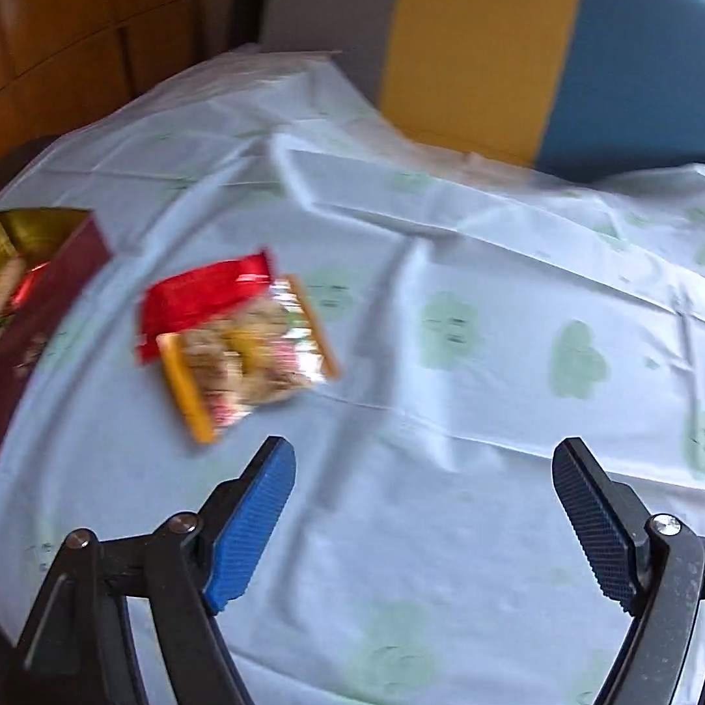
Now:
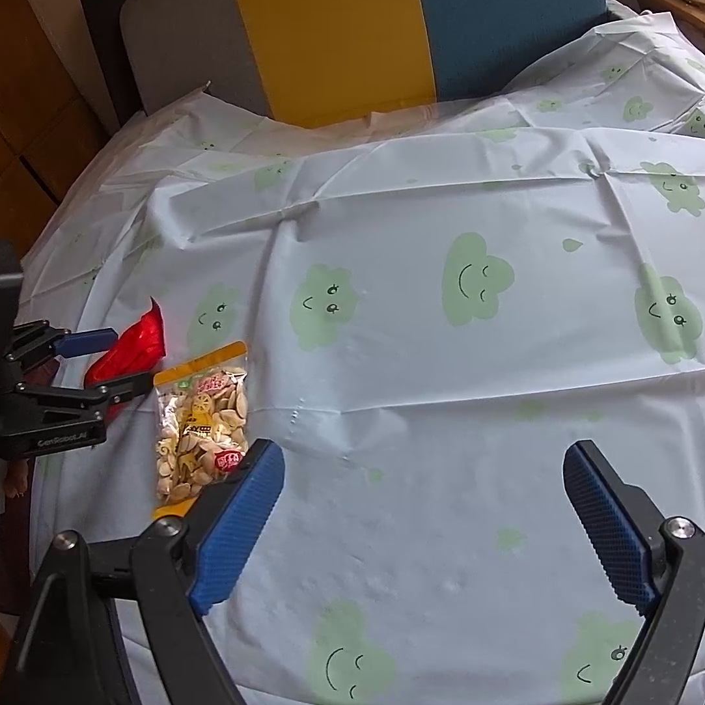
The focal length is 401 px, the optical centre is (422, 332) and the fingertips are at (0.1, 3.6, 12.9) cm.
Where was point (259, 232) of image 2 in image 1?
[391, 232]
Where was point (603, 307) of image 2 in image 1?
[661, 421]
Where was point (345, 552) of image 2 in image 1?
[420, 557]
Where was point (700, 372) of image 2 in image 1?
out of view
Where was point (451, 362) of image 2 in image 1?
[547, 424]
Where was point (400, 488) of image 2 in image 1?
[483, 513]
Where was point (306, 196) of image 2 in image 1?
[447, 223]
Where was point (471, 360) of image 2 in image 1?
[562, 428]
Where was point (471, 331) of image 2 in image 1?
[568, 405]
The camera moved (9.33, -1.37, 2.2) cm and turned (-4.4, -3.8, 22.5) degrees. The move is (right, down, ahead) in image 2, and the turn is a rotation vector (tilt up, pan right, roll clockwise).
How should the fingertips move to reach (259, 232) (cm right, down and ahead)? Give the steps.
Same point in image 1: (391, 232)
Lens distortion: too large to triangulate
Depth: about 29.8 cm
Right of the camera: about -13.2 cm
Down from the camera: about -8.2 cm
From the fingertips = (right, down, depth) - fingertips = (-13.2, -8.2, 29.8) - (0.1, 3.6, 12.9) = (-13.3, -11.8, 16.9) cm
Is that point where the fingertips would close? no
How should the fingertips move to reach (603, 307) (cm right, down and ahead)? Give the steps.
Same point in image 1: (661, 421)
Lens distortion: too large to triangulate
Depth: about 21.7 cm
Right of the camera: about 10.6 cm
Down from the camera: about -1.5 cm
From the fingertips = (right, down, depth) - fingertips = (10.6, -1.5, 21.7) - (0.1, 3.6, 12.9) = (10.5, -5.1, 8.8) cm
Is that point where the fingertips would close? no
